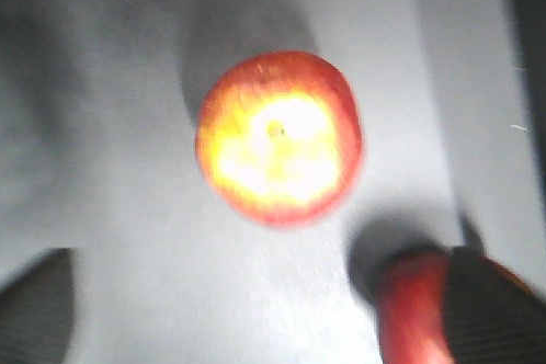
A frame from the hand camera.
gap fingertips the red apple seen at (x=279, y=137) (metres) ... 0.09
